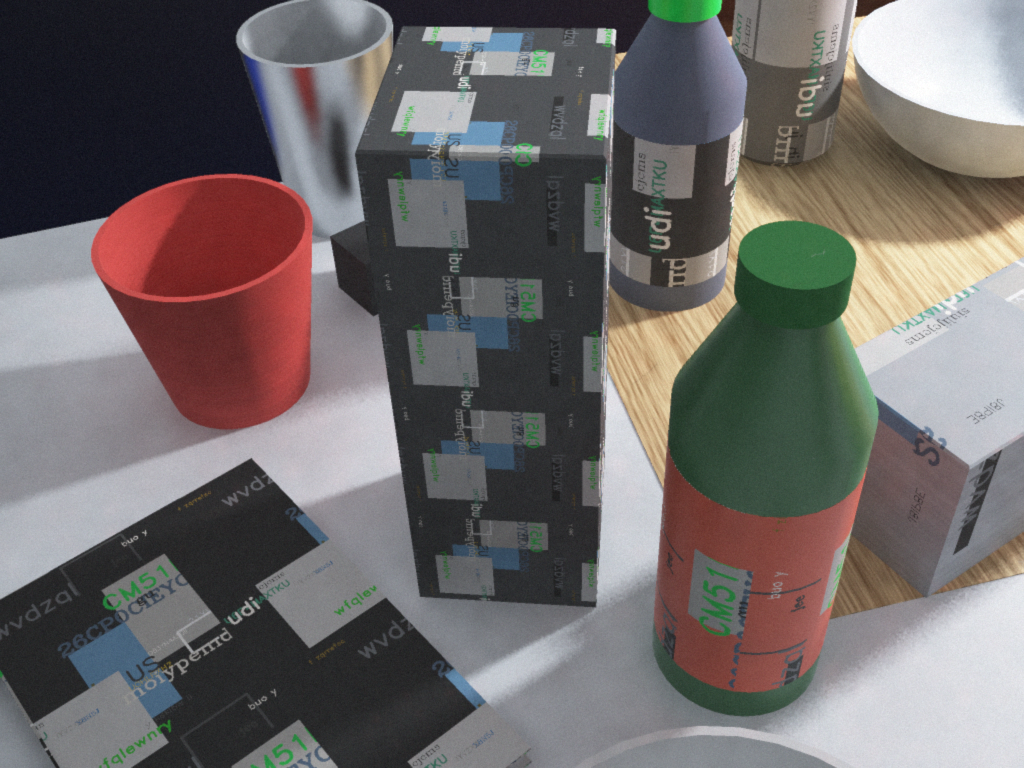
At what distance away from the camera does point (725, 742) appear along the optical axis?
1.146 ft

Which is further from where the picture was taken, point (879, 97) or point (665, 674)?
point (879, 97)

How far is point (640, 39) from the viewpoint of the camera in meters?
0.491

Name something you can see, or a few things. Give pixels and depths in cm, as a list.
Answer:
- bottle (763, 477): 31.6 cm
- cup (228, 333): 46.2 cm

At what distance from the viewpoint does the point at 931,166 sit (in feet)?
2.105

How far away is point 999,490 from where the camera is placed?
40.9 centimetres

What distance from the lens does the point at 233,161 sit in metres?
1.006

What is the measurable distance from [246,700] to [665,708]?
0.144m

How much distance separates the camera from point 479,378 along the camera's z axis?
0.358 m

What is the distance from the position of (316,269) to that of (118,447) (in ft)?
0.470

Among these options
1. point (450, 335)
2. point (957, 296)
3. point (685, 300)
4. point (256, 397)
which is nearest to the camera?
point (450, 335)

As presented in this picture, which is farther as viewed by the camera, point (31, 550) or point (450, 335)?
point (31, 550)

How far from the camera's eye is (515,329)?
0.343 meters

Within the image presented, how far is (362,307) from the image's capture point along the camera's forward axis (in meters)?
0.569

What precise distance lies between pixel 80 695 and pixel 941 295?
41.7 cm

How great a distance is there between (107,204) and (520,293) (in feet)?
2.487

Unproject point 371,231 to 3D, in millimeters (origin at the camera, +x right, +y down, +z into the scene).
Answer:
(-39, -43, 324)

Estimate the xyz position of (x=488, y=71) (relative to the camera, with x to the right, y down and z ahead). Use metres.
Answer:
(-0.007, -0.091, 0.337)
